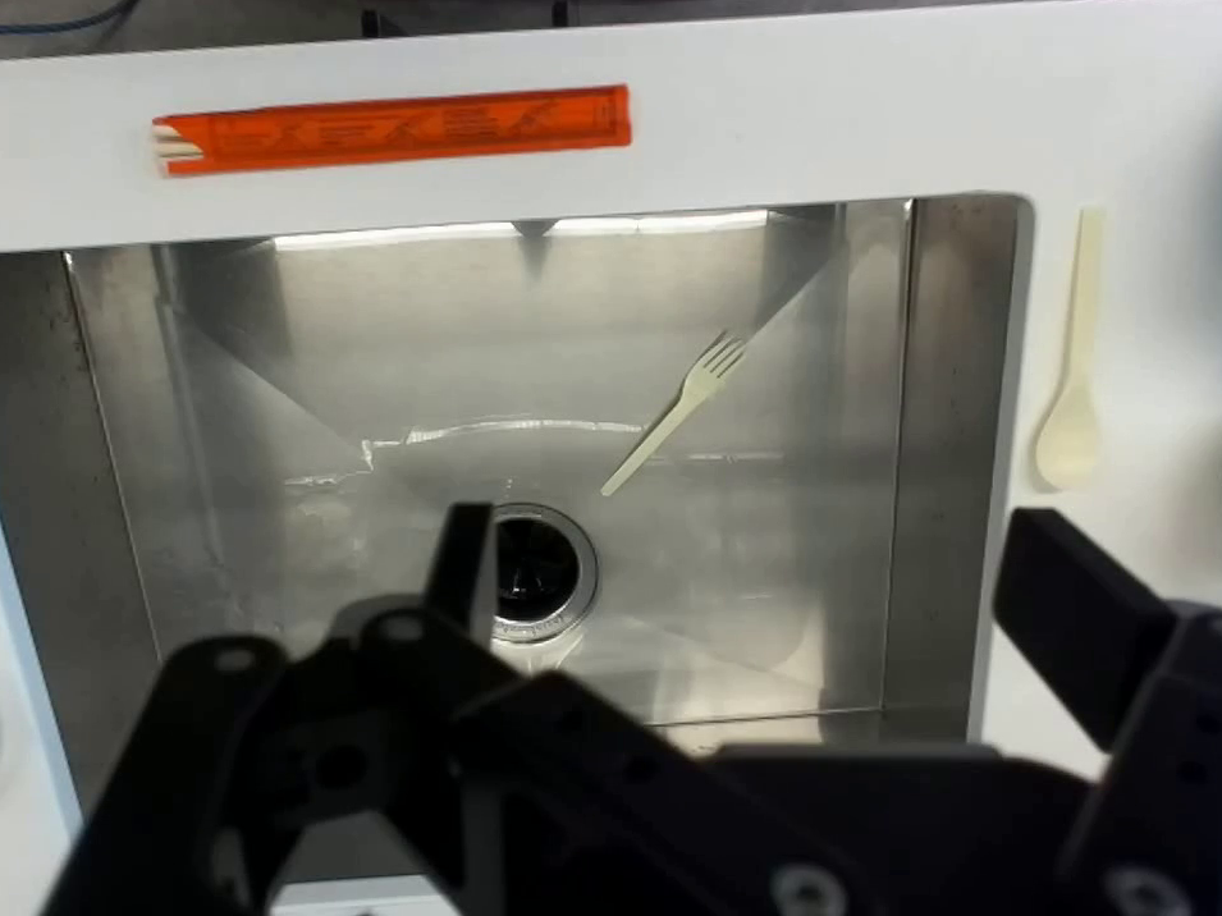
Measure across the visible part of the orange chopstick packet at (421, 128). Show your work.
True size: about 22.3 cm
Edges: (156, 146), (630, 115)
Size in the image = sqrt((630 - 156)^2 + (146 - 115)^2) = 475 px
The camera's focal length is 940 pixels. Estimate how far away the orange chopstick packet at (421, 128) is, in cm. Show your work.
Depth = focal length * true size / size in the image = 940 * 22.3 / 475 = 44.1 cm
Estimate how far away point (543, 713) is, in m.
0.093
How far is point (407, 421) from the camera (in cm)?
66.8
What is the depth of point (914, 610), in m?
0.675
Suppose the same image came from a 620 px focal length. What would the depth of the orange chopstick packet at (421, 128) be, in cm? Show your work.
Depth = focal length * true size / size in the image = 620 * 22.3 / 475 = 29.1 cm
